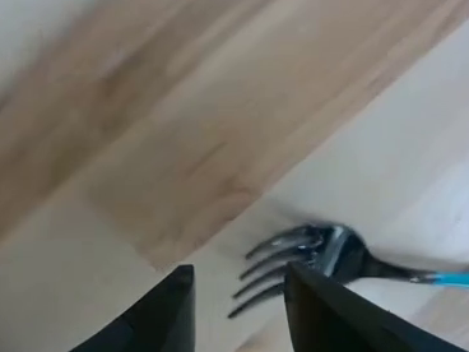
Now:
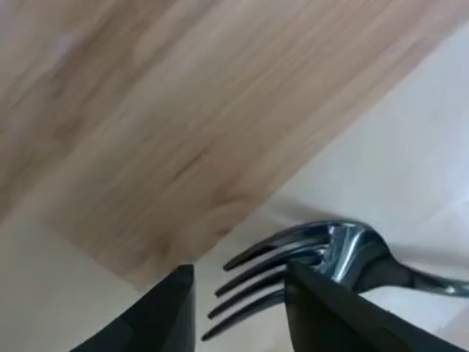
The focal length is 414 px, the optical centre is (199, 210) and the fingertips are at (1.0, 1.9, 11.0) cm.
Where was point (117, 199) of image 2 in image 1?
[146, 185]
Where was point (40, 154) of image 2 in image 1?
[88, 143]
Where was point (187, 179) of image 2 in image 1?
[203, 170]
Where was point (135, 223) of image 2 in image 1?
[159, 207]
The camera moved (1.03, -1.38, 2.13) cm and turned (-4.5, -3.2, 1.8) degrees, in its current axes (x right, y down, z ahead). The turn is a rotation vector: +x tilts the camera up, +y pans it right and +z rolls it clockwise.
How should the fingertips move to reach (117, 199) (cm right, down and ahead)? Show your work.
Match in image 1: (146, 185)
Lens distortion: small
Without the rotation = (146, 185) rotated by (4.5, 3.2, -1.8) degrees = (168, 154)
Parallax in x = 168 - 117 = 51 px
Pixels from centre = 168 - 199 = -31 px
Depth = (focal length × move right - pixels from centre × move ahead) / parallax = (414 × 1.03 - (-31) × 2.13) / 51 = (426.42 - (-66.03)) / 51 = 492.45 / 51 = 9.7 cm
Right of the camera = (x - centre x) × depth / focal length = (117 - 199) × 9.7 / 414 = -1.9 cm
Down from the camera = (y - centre y) × depth / focal length = (199 - 210) × 9.7 / 414 = -0.3 cm
Offset = (right, down, depth) - fingertips = (-1.9, -0.3, 9.7) - (1.0, 1.9, 11.0) = (-2.9, -2.2, -1.3) cm
Between the fingers? no
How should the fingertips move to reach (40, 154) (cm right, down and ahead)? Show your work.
Match in image 1: (88, 143)
Lens distortion: small
Without the rotation = (88, 143) rotated by (4.5, 3.2, -1.8) degrees = (108, 113)
Parallax in x = 108 - 40 = 68 px
Pixels from centre = 108 - 199 = -91 px
Depth = (focal length × move right - pixels from centre × move ahead) / parallax = (414 × 1.03 - (-91) × 2.13) / 68 = (426.42 - (-193.83)) / 68 = 620.25 / 68 = 9.1 cm
Right of the camera = (x - centre x) × depth / focal length = (40 - 199) × 9.1 / 414 = -3.5 cm
Down from the camera = (y - centre y) × depth / focal length = (154 - 210) × 9.1 / 414 = -1.2 cm
Offset = (right, down, depth) - fingertips = (-3.5, -1.2, 9.1) - (1.0, 1.9, 11.0) = (-4.5, -3.1, -1.9) cm
Between the fingers? no
